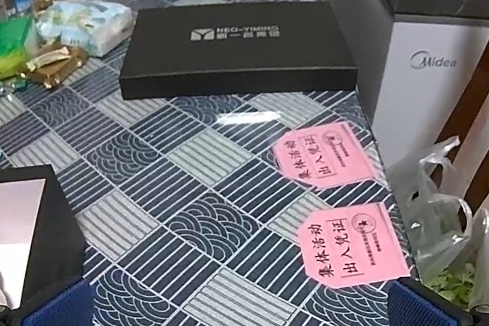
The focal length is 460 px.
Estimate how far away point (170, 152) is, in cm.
54.1
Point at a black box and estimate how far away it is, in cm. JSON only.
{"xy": [223, 48], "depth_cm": 62.3}
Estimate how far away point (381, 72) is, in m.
0.833
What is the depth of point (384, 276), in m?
0.421
